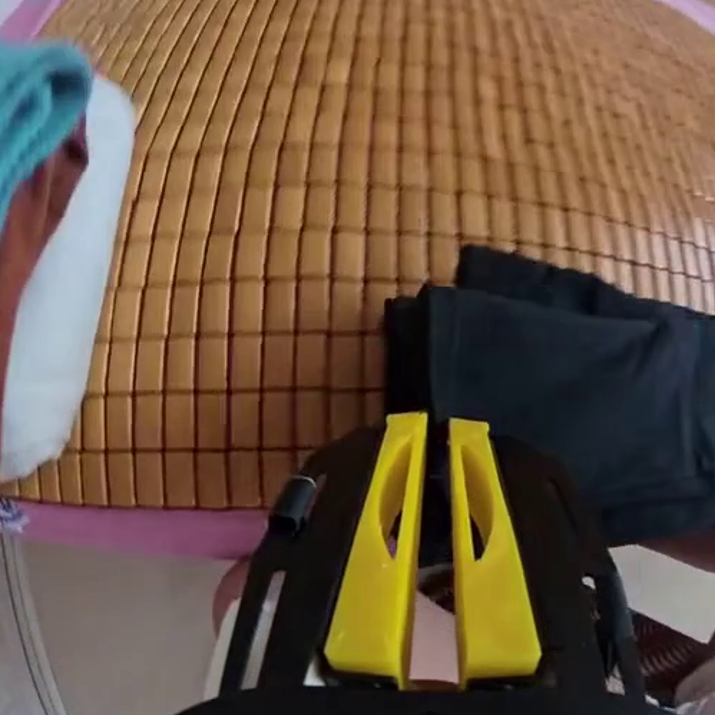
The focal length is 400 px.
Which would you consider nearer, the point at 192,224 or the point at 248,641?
the point at 248,641

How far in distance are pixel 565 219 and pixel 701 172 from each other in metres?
0.283

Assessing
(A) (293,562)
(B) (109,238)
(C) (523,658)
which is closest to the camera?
(C) (523,658)

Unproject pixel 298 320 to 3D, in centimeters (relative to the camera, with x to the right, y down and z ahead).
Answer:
(-4.4, -2.8, 30.5)

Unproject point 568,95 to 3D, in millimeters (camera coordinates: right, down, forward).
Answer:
(219, -311, 374)

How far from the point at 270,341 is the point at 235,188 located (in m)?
0.135

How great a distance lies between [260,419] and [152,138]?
27.6 centimetres

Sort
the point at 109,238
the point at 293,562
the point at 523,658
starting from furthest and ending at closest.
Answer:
the point at 109,238, the point at 293,562, the point at 523,658

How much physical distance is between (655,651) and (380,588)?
58.9cm

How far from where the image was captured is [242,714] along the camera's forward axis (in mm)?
44

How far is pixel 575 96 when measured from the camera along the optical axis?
376 millimetres

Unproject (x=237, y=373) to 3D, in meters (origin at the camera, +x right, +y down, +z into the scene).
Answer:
(-0.089, 0.010, 0.297)

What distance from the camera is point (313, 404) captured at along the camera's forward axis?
11.60 inches

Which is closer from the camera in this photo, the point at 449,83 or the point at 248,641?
the point at 248,641

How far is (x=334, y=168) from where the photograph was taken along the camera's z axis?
1.080 feet

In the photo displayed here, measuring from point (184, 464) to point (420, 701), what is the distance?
0.278 m

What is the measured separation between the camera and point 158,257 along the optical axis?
310mm

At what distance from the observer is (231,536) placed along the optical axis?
0.292 meters

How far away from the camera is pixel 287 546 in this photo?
0.259ft

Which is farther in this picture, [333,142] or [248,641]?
[333,142]

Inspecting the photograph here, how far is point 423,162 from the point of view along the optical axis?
1.100 ft

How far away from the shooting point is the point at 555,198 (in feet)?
1.114

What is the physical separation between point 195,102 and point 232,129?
0.062 m
